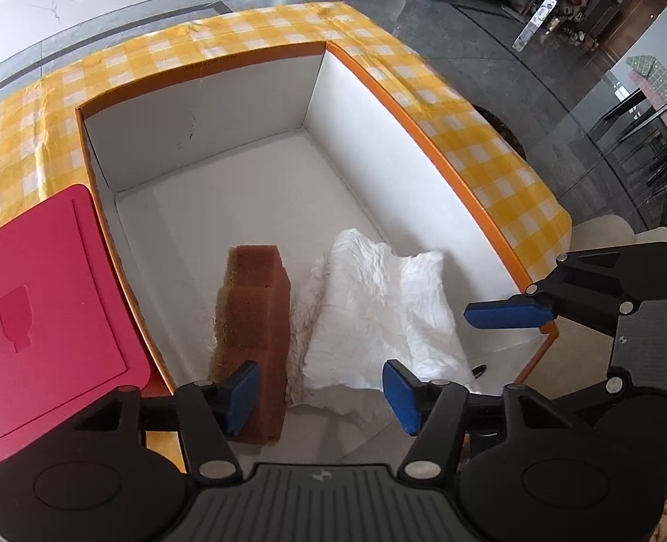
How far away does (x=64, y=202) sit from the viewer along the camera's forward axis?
140mm

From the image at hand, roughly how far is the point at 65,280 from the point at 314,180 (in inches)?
9.43

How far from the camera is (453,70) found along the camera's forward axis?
1272mm

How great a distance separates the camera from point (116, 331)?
5.00 inches

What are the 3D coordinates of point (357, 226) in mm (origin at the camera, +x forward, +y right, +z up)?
(315, 22, 40)

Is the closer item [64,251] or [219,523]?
[219,523]

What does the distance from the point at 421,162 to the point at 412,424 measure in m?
0.192

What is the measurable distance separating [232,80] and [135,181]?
121mm

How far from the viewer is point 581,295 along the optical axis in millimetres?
134

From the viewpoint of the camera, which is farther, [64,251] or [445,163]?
[445,163]

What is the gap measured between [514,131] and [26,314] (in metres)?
1.534

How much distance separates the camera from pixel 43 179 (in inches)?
9.65

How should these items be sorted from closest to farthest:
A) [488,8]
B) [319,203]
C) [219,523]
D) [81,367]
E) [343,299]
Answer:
[219,523] → [81,367] → [343,299] → [319,203] → [488,8]

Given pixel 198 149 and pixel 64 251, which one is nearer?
pixel 64 251

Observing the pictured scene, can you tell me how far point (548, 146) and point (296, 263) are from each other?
1.515m

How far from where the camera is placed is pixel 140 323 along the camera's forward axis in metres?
0.133

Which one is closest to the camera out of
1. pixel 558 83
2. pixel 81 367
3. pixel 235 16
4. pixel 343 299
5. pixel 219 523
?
pixel 219 523

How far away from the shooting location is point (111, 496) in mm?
44

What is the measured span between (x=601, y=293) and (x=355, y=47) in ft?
1.531

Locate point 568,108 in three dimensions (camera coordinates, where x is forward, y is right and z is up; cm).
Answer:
(159.0, 141.1, 98.6)

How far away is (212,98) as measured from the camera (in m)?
0.240

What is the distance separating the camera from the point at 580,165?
4.402 ft

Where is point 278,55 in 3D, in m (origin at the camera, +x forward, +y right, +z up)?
(0.240, -0.042, 0.172)
